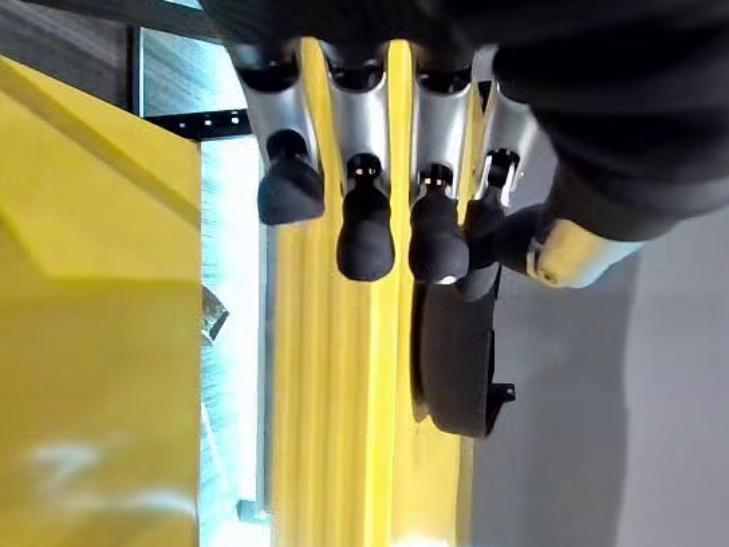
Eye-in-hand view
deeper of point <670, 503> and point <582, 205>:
point <670, 503>
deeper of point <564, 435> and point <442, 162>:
point <564, 435>
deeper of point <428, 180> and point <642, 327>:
point <642, 327>
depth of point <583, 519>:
657 millimetres
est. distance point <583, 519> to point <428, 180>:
784 millimetres
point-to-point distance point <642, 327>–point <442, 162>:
684 millimetres
